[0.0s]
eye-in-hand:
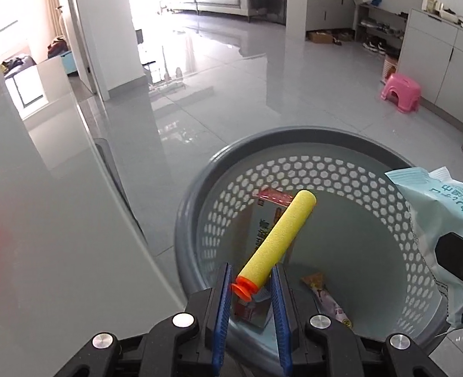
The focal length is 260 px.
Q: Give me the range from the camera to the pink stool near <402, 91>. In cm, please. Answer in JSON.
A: {"answer_cm": 164.1}
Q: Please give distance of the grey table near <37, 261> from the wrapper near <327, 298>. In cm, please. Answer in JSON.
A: {"answer_cm": 38.0}
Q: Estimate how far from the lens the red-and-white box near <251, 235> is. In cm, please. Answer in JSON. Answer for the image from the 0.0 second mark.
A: {"answer_cm": 31.3}
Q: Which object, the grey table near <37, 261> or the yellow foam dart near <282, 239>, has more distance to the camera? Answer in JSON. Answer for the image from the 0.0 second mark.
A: {"answer": "grey table"}
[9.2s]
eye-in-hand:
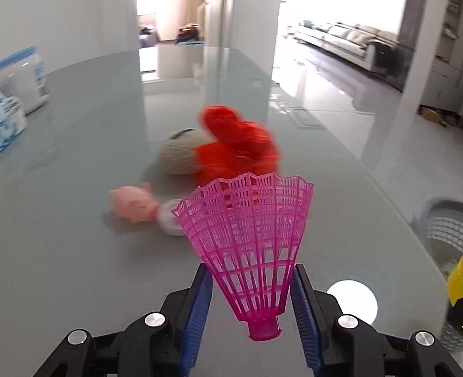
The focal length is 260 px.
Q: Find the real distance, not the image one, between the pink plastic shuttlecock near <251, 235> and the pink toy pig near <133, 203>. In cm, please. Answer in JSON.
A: {"answer_cm": 17.1}
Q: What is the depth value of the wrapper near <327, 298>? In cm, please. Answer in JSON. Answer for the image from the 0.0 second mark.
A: {"answer_cm": 36.2}
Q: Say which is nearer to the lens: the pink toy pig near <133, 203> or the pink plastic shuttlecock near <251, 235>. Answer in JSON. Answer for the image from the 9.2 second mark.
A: {"answer": "pink plastic shuttlecock"}
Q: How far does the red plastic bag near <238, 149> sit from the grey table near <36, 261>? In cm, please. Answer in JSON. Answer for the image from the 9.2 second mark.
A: {"answer_cm": 22.9}
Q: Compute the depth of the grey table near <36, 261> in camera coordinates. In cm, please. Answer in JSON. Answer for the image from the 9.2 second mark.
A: {"answer_cm": 20.8}
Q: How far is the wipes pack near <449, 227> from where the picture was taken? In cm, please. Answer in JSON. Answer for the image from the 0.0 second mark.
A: {"answer_cm": 10.1}
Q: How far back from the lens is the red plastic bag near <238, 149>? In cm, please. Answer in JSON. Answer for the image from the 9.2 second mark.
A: {"answer_cm": 19.9}
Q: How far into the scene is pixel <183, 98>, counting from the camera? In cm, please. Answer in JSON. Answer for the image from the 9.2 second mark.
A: {"answer_cm": 50.7}
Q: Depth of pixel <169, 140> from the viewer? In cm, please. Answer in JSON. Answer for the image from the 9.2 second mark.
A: {"answer_cm": 29.2}
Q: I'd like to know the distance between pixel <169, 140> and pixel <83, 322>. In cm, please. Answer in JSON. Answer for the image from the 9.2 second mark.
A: {"answer_cm": 20.8}
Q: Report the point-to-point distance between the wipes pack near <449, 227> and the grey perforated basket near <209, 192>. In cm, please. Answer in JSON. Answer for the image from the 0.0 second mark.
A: {"answer_cm": 19.5}
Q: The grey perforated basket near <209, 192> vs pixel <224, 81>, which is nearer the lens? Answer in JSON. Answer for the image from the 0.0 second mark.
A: {"answer": "grey perforated basket near <209, 192>"}
